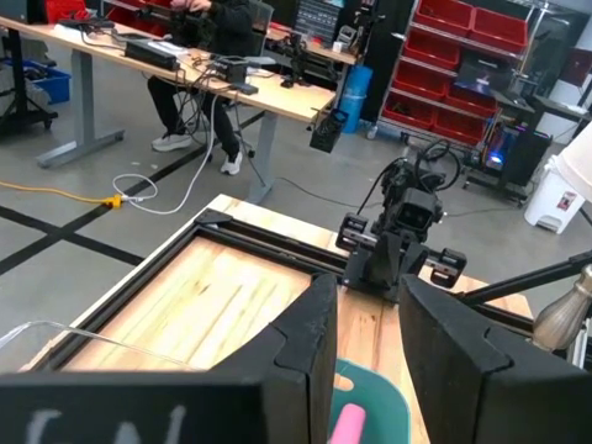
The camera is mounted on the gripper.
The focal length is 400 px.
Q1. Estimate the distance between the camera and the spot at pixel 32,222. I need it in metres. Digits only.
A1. 2.17

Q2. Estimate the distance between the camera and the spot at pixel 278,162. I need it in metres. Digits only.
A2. 3.55

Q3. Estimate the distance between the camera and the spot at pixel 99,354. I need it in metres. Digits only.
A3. 0.55

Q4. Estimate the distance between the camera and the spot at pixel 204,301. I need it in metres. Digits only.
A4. 0.67

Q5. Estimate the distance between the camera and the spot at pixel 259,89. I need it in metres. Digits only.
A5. 2.25

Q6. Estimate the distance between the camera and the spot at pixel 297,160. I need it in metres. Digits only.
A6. 3.68

